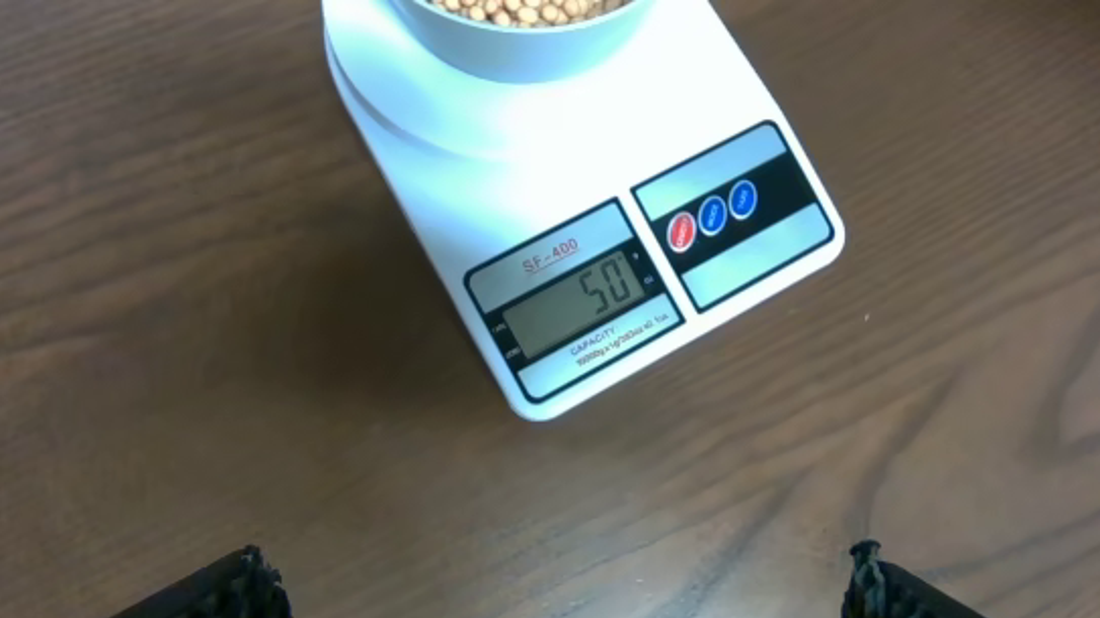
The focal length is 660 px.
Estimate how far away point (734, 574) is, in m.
0.251
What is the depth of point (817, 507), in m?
0.258
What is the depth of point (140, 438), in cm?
24.5
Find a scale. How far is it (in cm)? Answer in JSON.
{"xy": [523, 142], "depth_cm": 24.4}
